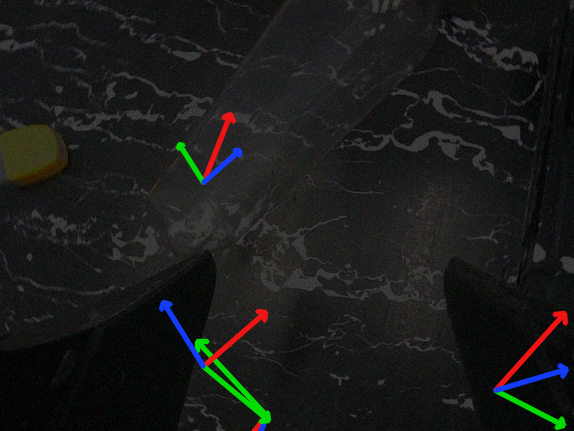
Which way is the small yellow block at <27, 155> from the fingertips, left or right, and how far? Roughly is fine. About 256 mm left, I think.
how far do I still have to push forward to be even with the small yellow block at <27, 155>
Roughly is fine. Roughly 167 mm.
